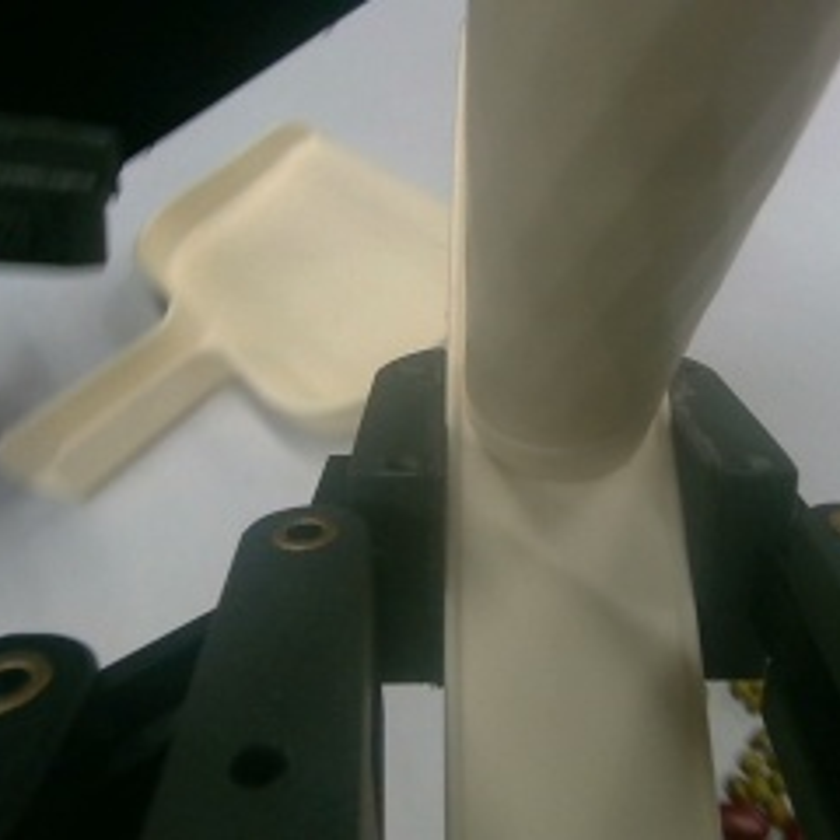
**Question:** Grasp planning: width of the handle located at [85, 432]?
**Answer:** Roughly 31mm.

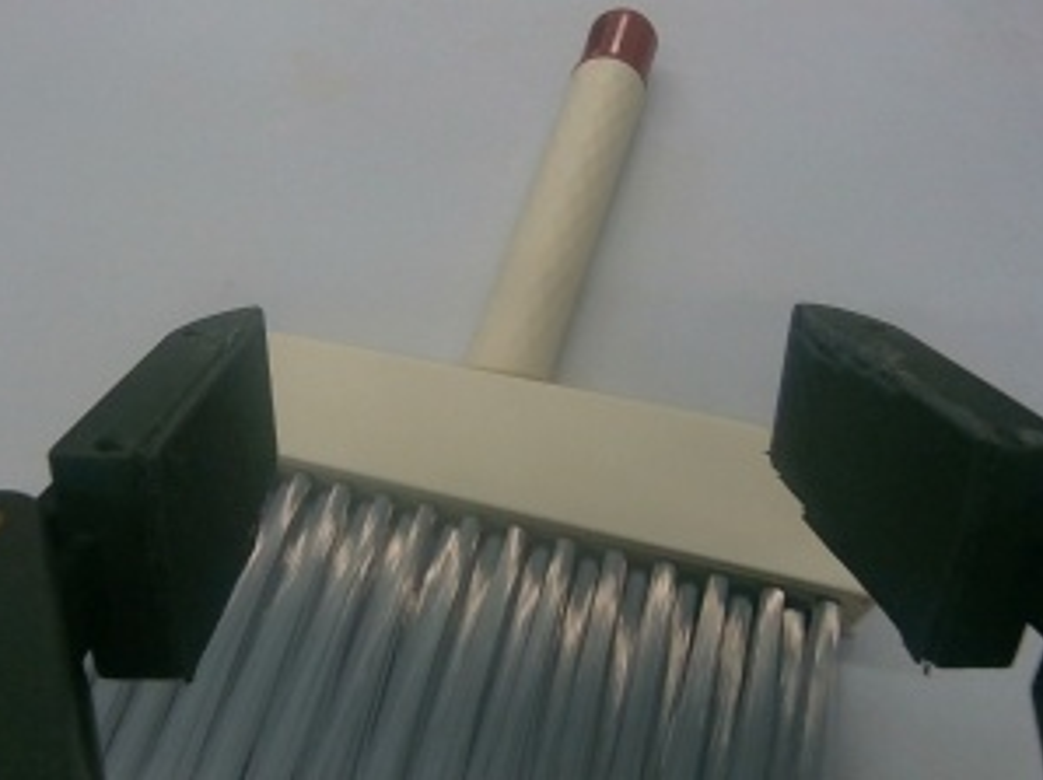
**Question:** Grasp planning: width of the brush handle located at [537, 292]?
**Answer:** Roughly 23mm.

